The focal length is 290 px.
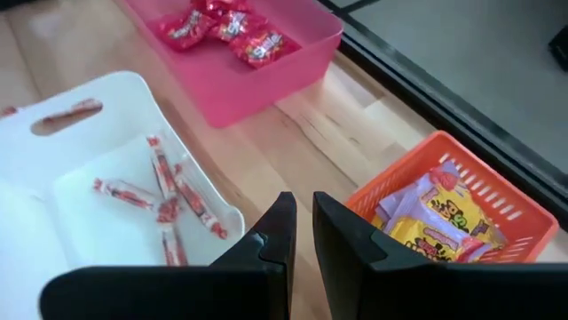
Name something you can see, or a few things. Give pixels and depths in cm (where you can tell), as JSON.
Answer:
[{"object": "orange bin", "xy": [444, 213]}, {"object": "white bin", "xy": [116, 173], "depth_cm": 28.5}]

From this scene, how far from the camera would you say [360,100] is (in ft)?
1.15

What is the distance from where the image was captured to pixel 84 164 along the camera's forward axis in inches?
11.29

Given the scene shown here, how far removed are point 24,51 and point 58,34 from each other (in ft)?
0.15

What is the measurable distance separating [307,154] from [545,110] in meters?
1.79

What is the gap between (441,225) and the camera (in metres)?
0.22

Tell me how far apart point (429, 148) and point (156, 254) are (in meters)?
0.26

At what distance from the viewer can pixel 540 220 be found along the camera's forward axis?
0.729ft

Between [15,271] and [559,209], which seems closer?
[15,271]

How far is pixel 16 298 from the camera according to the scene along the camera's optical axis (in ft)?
0.56

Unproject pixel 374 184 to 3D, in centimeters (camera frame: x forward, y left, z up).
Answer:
(23.1, -7.3, -2.0)

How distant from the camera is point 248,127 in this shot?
1.067 feet

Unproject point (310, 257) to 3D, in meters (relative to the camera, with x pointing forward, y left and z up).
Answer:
(0.252, -0.024, -0.086)

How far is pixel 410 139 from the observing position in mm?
324

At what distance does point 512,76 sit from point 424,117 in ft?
5.71

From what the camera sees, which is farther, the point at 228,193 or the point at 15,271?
the point at 228,193

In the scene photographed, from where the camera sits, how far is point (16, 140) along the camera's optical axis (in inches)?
9.18

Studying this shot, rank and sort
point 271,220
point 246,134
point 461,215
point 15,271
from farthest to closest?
1. point 246,134
2. point 461,215
3. point 15,271
4. point 271,220
